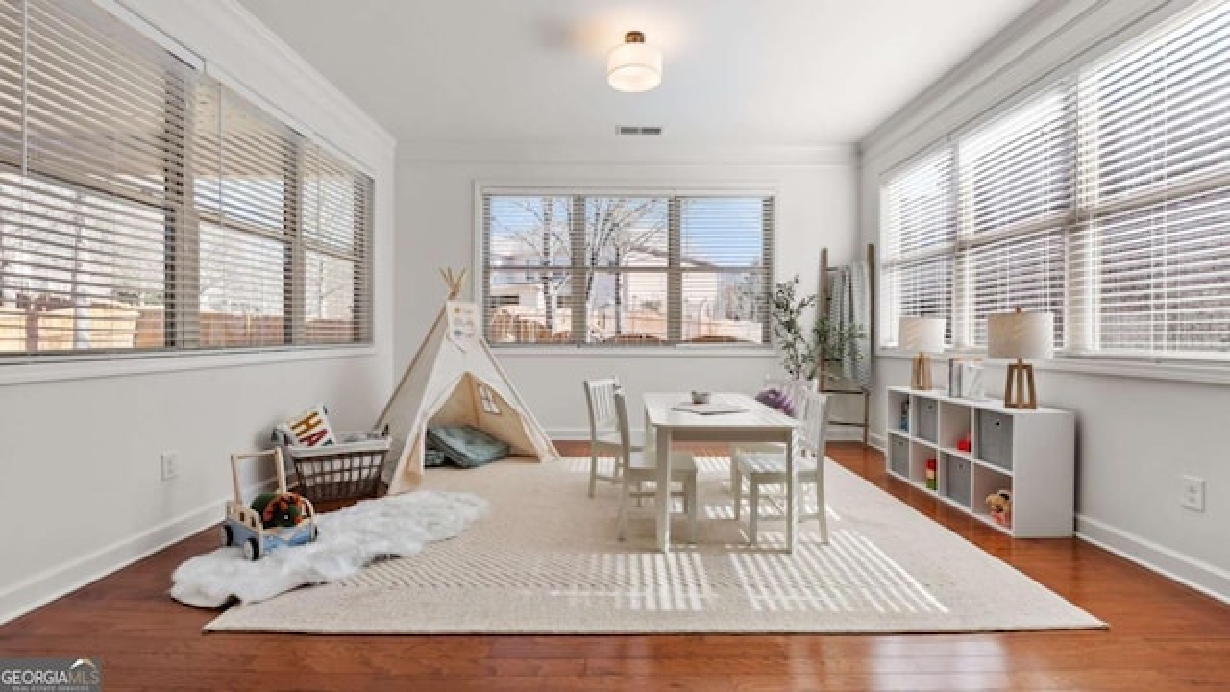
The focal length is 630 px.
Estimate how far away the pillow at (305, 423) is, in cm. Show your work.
Edges: (273, 430), (334, 430)
Physical span ≈ 38.1 cm
Span in pixels = 334 - 273 = 61 px
Distance = focal length · physical span / span in pixels = 630 · 38.1 / 61 = 393.5 cm
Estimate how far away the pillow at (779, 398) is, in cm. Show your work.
Edges: (756, 393), (804, 412)
Physical span ≈ 31.9 cm
Span in pixels = √((804 - 756)² + (412 - 393)²) = 52 px
Distance = focal length · physical span / span in pixels = 630 · 31.9 / 52 = 386.5 cm
